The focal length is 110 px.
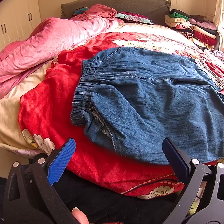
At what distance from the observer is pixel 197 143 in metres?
0.145

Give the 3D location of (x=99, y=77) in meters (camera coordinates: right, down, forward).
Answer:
(-0.028, -0.077, 0.224)

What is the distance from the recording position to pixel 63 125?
202 millimetres

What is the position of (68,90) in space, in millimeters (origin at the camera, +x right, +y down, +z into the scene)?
(-104, -50, 233)

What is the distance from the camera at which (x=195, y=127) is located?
0.526ft

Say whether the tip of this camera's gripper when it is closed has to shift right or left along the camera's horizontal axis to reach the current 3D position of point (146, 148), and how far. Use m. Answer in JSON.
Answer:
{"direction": "right", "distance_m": 0.048}

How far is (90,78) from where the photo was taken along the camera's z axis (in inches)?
8.87

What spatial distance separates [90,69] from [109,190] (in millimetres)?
285

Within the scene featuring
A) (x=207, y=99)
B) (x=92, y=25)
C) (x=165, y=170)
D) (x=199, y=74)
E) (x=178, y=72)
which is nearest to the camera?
(x=165, y=170)

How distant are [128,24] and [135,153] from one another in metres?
1.549

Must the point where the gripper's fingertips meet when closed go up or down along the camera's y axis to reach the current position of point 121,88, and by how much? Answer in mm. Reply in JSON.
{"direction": "up", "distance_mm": 78}

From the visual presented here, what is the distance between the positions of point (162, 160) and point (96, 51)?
375 mm

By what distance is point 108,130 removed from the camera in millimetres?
166

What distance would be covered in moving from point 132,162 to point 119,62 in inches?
9.34

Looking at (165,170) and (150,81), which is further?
(150,81)

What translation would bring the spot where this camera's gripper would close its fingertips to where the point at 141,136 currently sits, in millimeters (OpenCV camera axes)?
(42, 9, 38)

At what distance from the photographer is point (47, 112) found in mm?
223

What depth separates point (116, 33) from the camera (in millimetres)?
595

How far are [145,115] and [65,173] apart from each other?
7.46 inches

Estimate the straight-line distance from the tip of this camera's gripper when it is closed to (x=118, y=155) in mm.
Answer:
56

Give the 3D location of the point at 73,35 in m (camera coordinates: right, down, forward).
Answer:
(-0.199, -0.381, 0.406)

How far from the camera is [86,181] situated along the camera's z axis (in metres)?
0.158

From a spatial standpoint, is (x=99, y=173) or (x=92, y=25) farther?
(x=92, y=25)

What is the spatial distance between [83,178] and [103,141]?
0.261 ft

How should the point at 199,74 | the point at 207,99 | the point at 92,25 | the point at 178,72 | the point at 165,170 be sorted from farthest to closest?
the point at 92,25 → the point at 199,74 → the point at 178,72 → the point at 207,99 → the point at 165,170

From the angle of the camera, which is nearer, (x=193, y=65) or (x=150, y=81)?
(x=150, y=81)

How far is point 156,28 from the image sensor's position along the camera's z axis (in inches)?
37.78
